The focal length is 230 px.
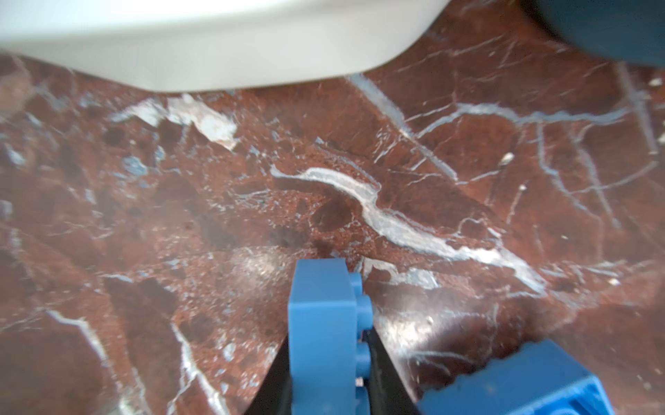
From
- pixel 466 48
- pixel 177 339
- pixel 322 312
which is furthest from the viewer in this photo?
pixel 177 339

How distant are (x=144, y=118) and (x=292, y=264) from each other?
0.087 meters

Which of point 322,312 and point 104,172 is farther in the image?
point 104,172

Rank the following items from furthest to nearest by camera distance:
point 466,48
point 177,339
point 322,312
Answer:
point 177,339 → point 466,48 → point 322,312

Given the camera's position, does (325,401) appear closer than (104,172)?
Yes

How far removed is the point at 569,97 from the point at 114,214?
0.646 ft

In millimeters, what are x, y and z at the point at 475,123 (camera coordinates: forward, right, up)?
(93, 58, 31)

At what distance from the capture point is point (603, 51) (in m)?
0.077

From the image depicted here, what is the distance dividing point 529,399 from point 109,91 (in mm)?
200

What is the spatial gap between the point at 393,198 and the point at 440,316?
5.4 cm

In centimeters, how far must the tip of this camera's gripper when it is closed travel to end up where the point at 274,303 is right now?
3.0

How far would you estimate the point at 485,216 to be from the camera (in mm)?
98

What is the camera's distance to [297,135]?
0.319 ft

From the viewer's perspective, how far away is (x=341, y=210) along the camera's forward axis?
0.329 ft

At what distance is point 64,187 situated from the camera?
0.105 metres

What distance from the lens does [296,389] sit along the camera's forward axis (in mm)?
67

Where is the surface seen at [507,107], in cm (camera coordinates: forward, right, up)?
(9.2, 6.9, 3.7)

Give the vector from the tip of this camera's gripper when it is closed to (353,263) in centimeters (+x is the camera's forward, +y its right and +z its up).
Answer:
(0.9, 1.1, 2.7)

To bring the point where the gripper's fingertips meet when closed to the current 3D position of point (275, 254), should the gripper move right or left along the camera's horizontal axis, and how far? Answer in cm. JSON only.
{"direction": "left", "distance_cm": 2.4}

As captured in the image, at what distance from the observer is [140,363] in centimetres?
11.5

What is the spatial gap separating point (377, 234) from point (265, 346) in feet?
0.239

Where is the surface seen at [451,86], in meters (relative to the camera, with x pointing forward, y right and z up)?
(0.092, 0.048, 0.044)

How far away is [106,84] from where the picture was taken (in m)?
0.099

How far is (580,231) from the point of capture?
9.6 centimetres

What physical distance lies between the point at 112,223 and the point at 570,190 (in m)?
0.198

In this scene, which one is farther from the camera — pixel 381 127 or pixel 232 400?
pixel 232 400

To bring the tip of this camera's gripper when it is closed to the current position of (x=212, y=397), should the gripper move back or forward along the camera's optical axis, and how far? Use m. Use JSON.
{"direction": "forward", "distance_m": 0.022}
